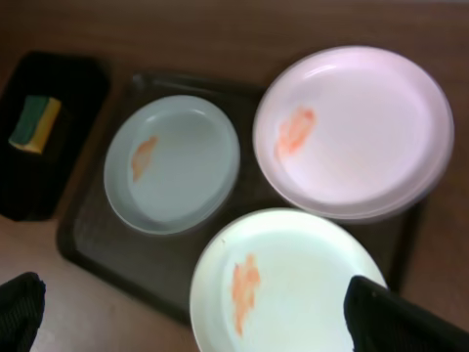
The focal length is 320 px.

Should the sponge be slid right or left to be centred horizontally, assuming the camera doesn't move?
right
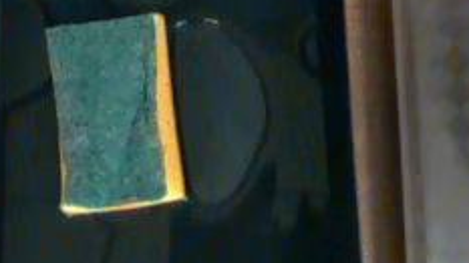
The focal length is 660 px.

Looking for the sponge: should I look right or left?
left
